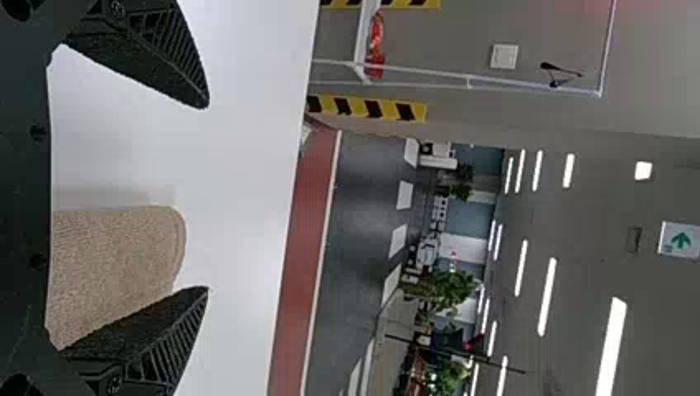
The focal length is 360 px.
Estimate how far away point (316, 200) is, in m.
2.920
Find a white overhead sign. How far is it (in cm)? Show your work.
Location: (679, 243)
Edge pixels: (678, 257), (682, 224)
Apparent size = √((682 − 678)² + (257 − 224)²) = 33 px
True size ≈ 22.3 cm
Depth = focal length × true size ÷ apparent size = 360 × 22.3 ÷ 33 = 243.3 cm
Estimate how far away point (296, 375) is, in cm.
308.0
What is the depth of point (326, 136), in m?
2.873
